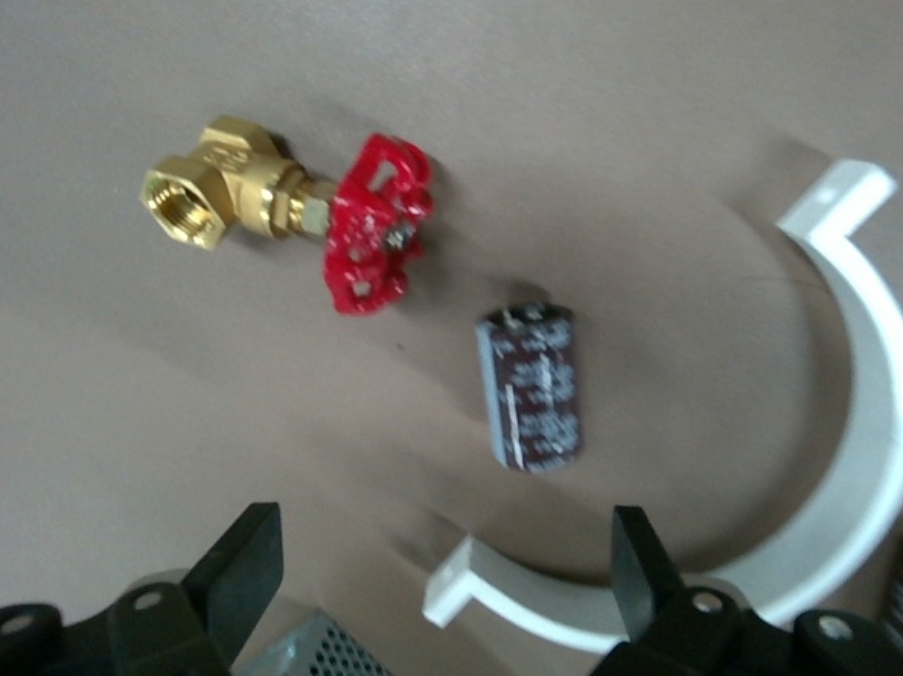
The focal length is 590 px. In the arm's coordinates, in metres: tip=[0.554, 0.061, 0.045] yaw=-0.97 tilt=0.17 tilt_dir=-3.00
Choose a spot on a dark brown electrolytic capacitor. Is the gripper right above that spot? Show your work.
Dark brown electrolytic capacitor: at (524, 340)
Going straight down, the gripper lands at: (465, 455)
Gap right in the picture ~ 0.022 m
Gap up in the picture ~ 0.052 m
Picture right, in the arm's axes = (cos(yaw), sin(yaw)) = (cos(-0.97), sin(-0.97)) = (0.565, -0.825)
Picture up, in the arm's axes = (-sin(yaw), cos(yaw)) = (0.825, 0.565)
Move = gap right * picture right + gap up * picture up = 0.022 * (0.565, -0.825) + 0.052 * (0.825, 0.565) = (0.055, 0.011) m
Target = tip + move = (0.554, 0.061) + (0.055, 0.011) = (0.609, 0.072) m
Distance to move = sqrt(0.055**2 + 0.011**2) = 0.056 m
Lined up (within 0.02 m)? 0.056 >= 0.02, so no
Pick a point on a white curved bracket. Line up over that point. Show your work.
White curved bracket: at (848, 515)
Going straight down, the gripper lands at: (465, 455)
Gap right in the picture ~ 0.126 m
Gap up in the picture ~ -0.010 m
Picture right, in the arm's axes = (cos(yaw), sin(yaw)) = (cos(-0.97), sin(-0.97)) = (0.565, -0.825)
Picture up, in the arm's axes = (-sin(yaw), cos(yaw)) = (0.825, 0.565)
Move = gap right * picture right + gap up * picture up = 0.126 * (0.565, -0.825) + (-0.010) * (0.825, 0.565) = (0.063, -0.110) m
Target = tip + move = (0.554, 0.061) + (0.063, -0.110) = (0.617, -0.049) m
Distance to move = sqrt(0.063**2 + (-0.110)**2) = 0.127 m
Lined up to begin with (within 0.02 m)? 0.127 >= 0.02, so no
